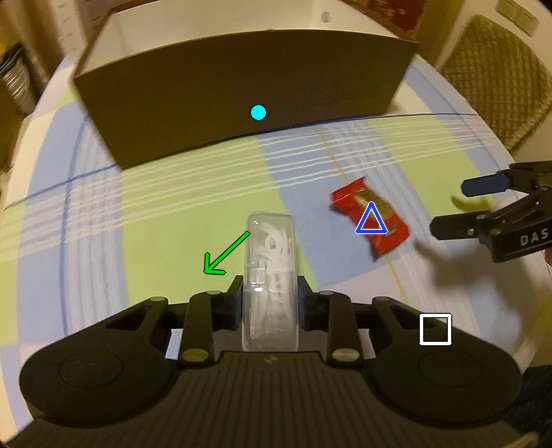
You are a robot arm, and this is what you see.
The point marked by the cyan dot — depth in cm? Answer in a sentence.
From the lens, the point marked by the cyan dot is about 23.6 cm away.

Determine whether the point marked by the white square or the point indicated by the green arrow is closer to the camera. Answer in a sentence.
Weighing the point marked by the white square against the point indicated by the green arrow for camera distance, the nearer is the point marked by the white square.

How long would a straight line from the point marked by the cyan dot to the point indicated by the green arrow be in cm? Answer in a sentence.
Going straight from the point marked by the cyan dot to the point indicated by the green arrow covers 15.7 cm.

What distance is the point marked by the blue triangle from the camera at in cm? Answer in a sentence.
Measured from the camera, the point marked by the blue triangle is 19.5 cm away.

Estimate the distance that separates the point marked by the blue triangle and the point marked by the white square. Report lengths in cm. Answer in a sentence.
The distance separating the point marked by the blue triangle and the point marked by the white square is roughly 14.1 cm.

